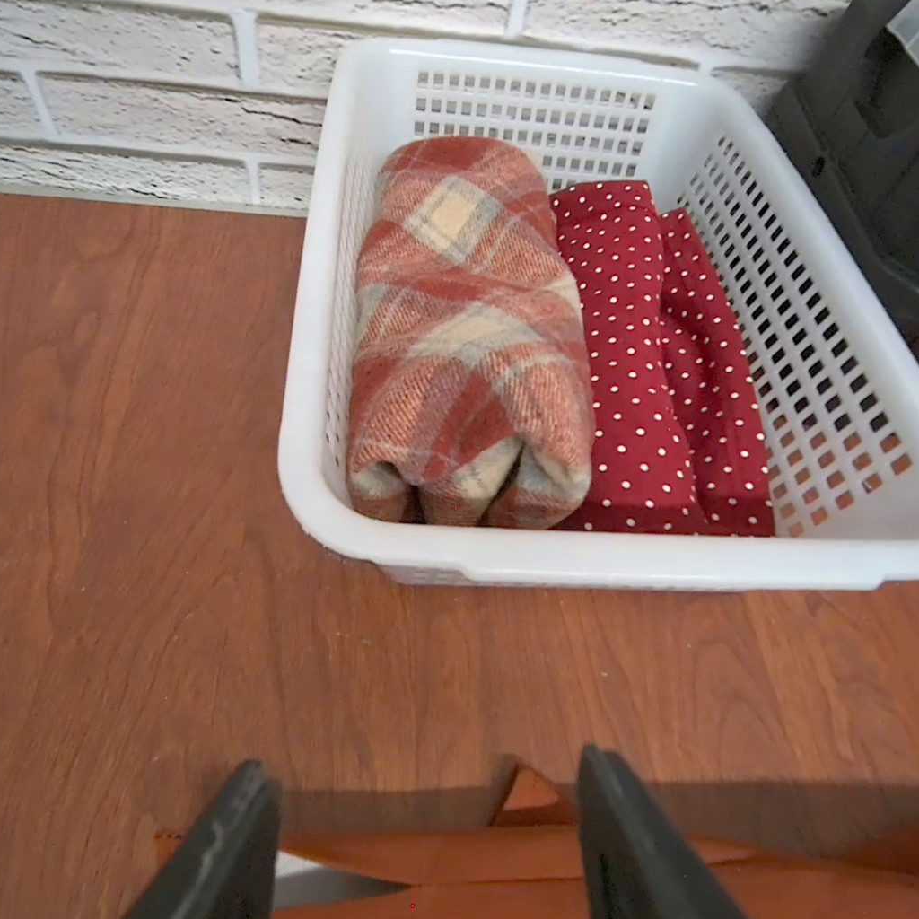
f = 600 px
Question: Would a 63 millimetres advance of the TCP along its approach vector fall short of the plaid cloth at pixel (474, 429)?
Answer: Yes.

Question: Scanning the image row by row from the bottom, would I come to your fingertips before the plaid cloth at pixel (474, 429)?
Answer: Yes.

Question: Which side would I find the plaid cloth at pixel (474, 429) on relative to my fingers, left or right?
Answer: Right.

